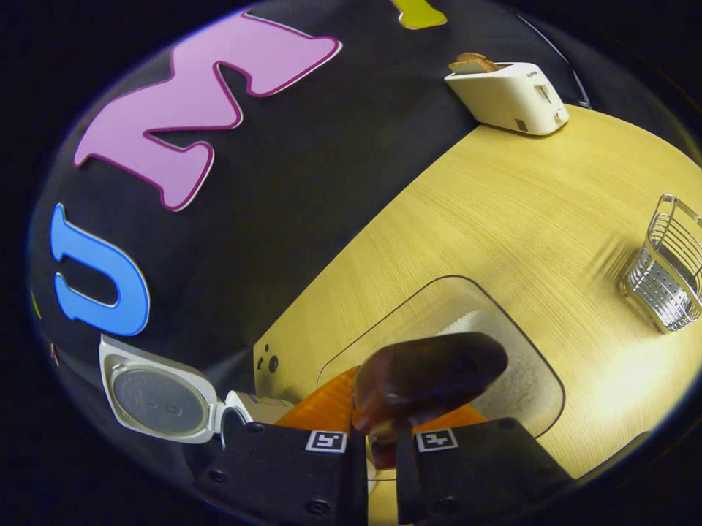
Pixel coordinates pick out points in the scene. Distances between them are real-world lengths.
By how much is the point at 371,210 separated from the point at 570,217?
35.7 cm

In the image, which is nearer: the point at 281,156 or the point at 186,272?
the point at 281,156

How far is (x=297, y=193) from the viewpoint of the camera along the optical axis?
0.362 m

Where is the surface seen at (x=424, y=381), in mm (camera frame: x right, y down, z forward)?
(21, 40, 60)

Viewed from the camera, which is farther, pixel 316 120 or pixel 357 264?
pixel 357 264

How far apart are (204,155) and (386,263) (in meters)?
0.350

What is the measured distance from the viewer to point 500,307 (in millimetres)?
229

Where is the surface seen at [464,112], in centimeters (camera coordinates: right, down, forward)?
(22.8, -36.8, 35.8)

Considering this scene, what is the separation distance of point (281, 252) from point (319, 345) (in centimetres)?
21.5

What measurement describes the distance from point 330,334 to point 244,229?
0.855 ft

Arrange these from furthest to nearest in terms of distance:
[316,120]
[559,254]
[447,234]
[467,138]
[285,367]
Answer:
1. [285,367]
2. [467,138]
3. [447,234]
4. [316,120]
5. [559,254]

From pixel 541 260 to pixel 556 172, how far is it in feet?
0.578

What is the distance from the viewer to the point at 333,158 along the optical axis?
0.343 meters

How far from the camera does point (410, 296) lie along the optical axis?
0.337 m

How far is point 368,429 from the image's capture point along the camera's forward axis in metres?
0.068

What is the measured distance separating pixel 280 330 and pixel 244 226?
33.0cm

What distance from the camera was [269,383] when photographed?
0.499 m

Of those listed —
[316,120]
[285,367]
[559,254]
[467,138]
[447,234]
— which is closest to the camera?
[559,254]

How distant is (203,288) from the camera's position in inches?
15.51

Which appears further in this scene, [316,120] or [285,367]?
[285,367]

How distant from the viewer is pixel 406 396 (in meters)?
0.059

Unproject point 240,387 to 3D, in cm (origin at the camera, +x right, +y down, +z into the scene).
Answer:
(-35.7, 43.2, 58.1)

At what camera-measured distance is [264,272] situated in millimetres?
449
